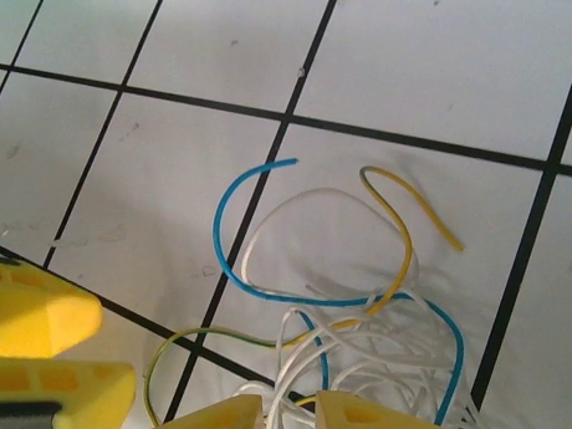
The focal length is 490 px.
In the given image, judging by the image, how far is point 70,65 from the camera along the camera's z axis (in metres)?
0.275

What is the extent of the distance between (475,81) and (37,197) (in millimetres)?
216

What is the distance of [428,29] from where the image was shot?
0.190 metres

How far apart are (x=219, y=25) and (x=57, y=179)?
113 mm

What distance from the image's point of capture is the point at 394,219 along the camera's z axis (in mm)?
173

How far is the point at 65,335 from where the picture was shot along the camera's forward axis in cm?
18.5

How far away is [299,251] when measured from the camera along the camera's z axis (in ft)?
0.606

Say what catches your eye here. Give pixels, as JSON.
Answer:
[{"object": "cables", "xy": [340, 282]}]

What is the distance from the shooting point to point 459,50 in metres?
0.183

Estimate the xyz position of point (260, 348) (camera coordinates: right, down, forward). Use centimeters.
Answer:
(-0.9, 5.0, 17.9)

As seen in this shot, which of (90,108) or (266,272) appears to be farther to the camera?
(90,108)

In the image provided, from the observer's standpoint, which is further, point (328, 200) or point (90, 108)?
point (90, 108)

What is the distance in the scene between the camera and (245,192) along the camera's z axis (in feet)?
0.664

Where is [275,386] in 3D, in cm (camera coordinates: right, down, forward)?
(-0.4, 6.1, 17.3)

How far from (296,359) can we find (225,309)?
0.037 meters

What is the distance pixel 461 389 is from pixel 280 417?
0.059 metres

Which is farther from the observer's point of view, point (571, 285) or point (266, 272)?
point (266, 272)

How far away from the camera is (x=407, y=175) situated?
177 mm
